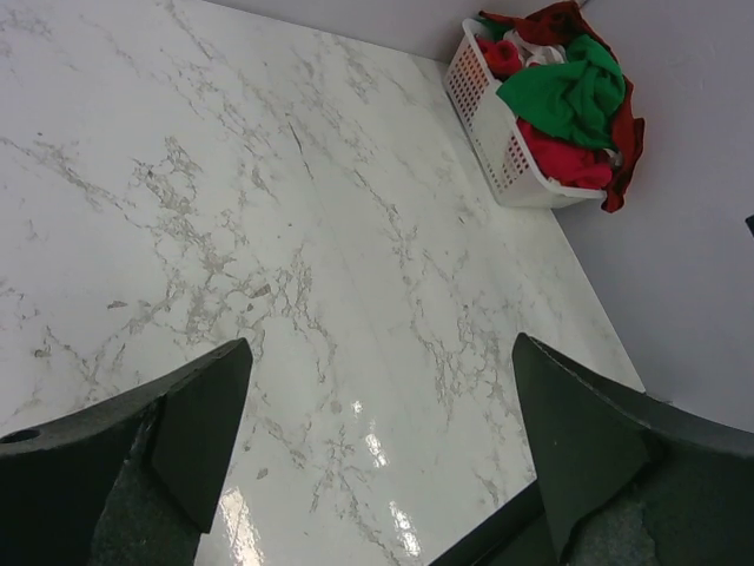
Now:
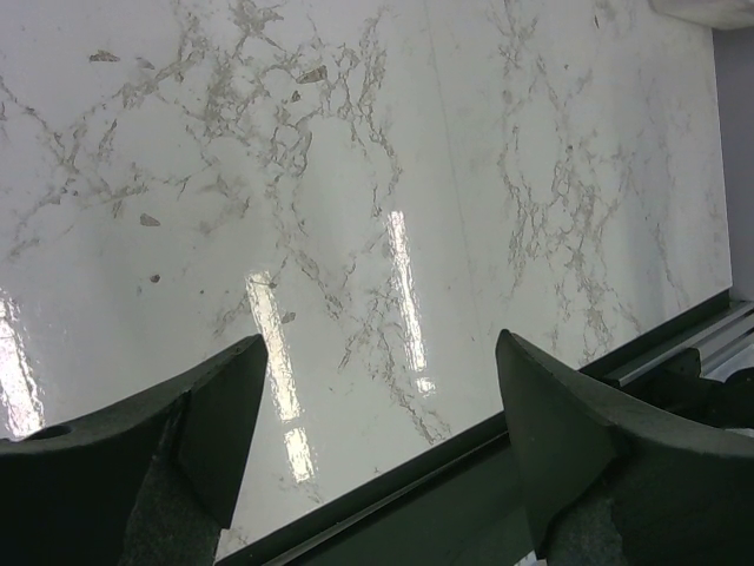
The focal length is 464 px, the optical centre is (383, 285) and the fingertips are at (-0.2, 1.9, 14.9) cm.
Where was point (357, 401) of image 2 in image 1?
[330, 542]
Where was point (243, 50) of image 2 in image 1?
[210, 284]
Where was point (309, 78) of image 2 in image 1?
[258, 293]
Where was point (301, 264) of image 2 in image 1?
[267, 428]
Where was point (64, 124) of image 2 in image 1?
[89, 352]
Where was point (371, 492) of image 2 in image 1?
out of view
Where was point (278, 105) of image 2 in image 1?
[238, 315]
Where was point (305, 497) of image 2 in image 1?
out of view
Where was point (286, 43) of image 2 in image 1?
[240, 274]
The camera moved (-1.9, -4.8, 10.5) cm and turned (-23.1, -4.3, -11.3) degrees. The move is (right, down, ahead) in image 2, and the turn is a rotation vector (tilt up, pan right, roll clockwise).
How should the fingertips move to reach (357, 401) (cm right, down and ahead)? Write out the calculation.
Same point in image 1: (330, 542)
Lens distortion: small
Corrected for the turn = (330, 542) rotated by (23.1, 4.3, 11.3) degrees = (343, 323)
Parallax in y = 323 - 401 = -78 px
Pixels from centre = 323 - 285 = 38 px
Depth = (focal length * move down - pixels from centre * move ahead) / parallax = (464 * (-4.8) - 38 * 10.5) / (-78) = (-2227.2 - 399) / (-78) = -2626.2 / (-78) = 33.7 cm
Right of the camera = (x - centre x) * depth / focal length = (357 - 383) * 33.7 / 464 = -1.9 cm
Down from the camera = (y - centre y) * depth / focal length = (401 - 285) * 33.7 / 464 = 8.4 cm
From the fingertips = (right, down, depth) - fingertips = (-1.9, 8.4, 33.7) - (-0.2, 1.9, 14.9) = (-1.7, 6.5, 18.8) cm
Is that point where the fingertips would close? no
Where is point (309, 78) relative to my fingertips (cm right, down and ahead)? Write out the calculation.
Same point in image 1: (258, 293)
Lens distortion: small
Corrected for the turn = (258, 293) rotated by (23.1, 4.3, 11.3) degrees = (306, 75)
Parallax in x = 306 - 309 = -3 px, too small to triangulate
Depth: about 31.8 cm
Right of the camera = (x - centre x) * depth / focal length = (309 - 383) * 31.8 / 464 = -5.1 cm
Down from the camera = (y - centre y) * depth / focal length = (78 - 285) * 31.8 / 464 = -14.2 cm
From the fingertips = (right, down, depth) - fingertips = (-5.1, -14.2, 31.8) - (-0.2, 1.9, 14.9) = (-4.9, -16.1, 16.9) cm
Is that point where the fingertips would close? no
